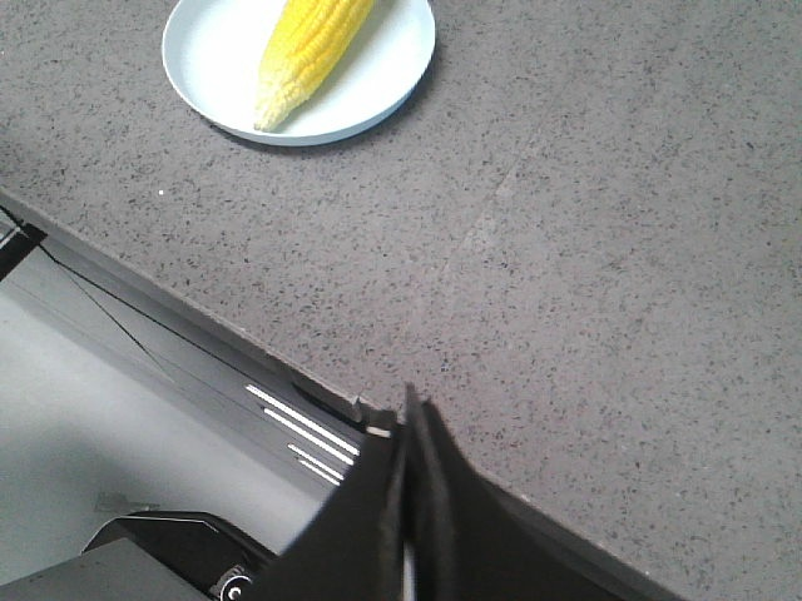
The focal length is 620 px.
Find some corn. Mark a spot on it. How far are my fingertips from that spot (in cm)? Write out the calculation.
Where the fingertips would meet: pixel (412, 455), depth ≈ 11.7 cm
Corn: pixel (313, 34), depth ≈ 39.1 cm
Ahead = object depth - fingertip depth = 39.1 - 11.7 = 27.4 cm
Right of the fingertips ≈ -5.5 cm
Down from the fingertips ≈ -19.0 cm
Total distance = sqrt(ahead^2 + right^2 + down^2) = sqrt(27.4^2 + (-5.5)^2 + (-19.0)^2) = 33.8 cm
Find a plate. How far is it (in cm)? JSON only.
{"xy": [216, 38], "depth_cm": 44.0}
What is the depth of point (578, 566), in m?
0.331
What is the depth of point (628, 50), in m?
0.440
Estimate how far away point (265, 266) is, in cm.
35.9
